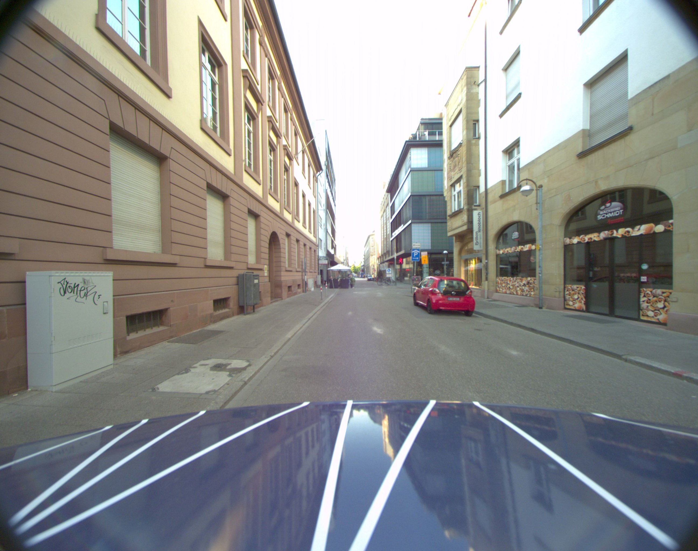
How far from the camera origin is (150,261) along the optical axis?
16.7 ft

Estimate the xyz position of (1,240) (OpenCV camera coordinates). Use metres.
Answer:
(-4.09, -0.44, 2.87)

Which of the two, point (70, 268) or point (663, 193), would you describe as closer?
point (70, 268)

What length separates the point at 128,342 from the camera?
4.60m

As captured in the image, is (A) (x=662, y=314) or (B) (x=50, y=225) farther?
(A) (x=662, y=314)

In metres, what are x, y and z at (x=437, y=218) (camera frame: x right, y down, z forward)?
(10.28, -7.06, 29.01)

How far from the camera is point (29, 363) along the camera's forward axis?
2.93 m

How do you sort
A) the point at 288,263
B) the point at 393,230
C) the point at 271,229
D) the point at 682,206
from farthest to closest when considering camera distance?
the point at 393,230 → the point at 288,263 → the point at 271,229 → the point at 682,206

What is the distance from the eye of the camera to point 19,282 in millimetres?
3022

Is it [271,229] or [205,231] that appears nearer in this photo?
[205,231]

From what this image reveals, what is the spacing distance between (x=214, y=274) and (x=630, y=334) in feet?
36.0

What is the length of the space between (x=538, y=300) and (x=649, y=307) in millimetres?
3346

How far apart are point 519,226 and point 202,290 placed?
524 inches

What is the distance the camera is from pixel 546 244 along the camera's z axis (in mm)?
9120

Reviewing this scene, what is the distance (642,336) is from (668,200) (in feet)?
10.3

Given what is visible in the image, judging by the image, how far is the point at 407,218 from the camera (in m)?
31.3

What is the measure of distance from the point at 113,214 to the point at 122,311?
1.79 metres

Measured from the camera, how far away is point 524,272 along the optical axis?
1221 cm

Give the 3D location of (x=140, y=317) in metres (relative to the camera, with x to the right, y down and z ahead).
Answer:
(-4.00, 0.75, 4.68)

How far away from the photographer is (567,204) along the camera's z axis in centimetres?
819

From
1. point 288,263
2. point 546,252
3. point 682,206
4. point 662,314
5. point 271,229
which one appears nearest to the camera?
point 682,206

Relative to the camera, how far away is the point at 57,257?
11.3ft

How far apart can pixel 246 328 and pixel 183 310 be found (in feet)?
5.98
